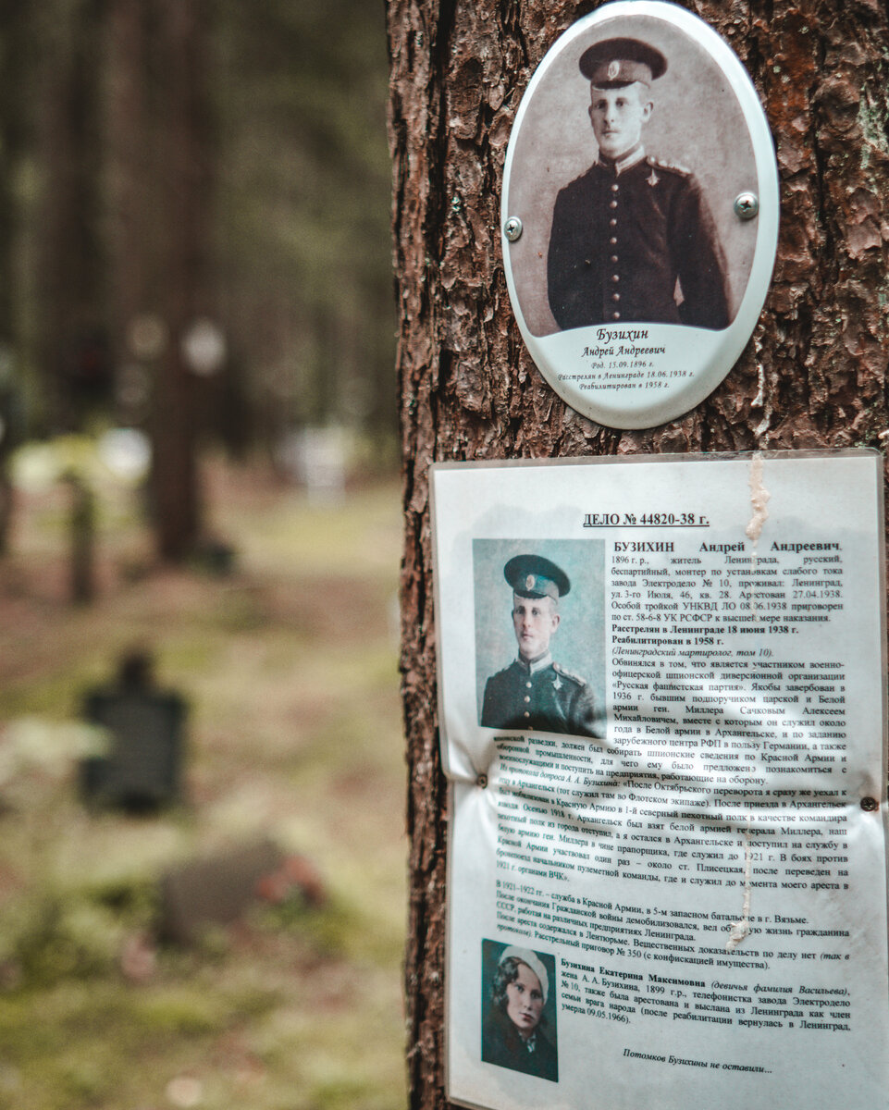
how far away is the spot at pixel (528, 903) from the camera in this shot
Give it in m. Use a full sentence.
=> Along the camera's viewing axis, the spot at pixel (528, 903) is 1.42 m out.
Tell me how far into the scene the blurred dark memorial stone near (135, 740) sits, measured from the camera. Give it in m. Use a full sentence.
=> The z-distance from the camera to the blurred dark memorial stone near (135, 740) is 4.84 m.
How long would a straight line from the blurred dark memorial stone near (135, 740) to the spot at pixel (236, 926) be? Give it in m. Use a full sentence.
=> The segment joining the blurred dark memorial stone near (135, 740) and the spot at pixel (236, 926) has a length of 1.22 m.
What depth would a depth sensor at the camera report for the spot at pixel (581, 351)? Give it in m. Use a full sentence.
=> The spot at pixel (581, 351) has a depth from the camera of 1.36 m.
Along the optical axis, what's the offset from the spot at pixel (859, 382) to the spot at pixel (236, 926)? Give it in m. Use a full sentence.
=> The depth of the spot at pixel (236, 926) exceeds that of the spot at pixel (859, 382) by 2.51 m.
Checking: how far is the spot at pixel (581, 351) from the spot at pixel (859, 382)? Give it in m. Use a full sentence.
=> The spot at pixel (581, 351) and the spot at pixel (859, 382) are 0.28 m apart.
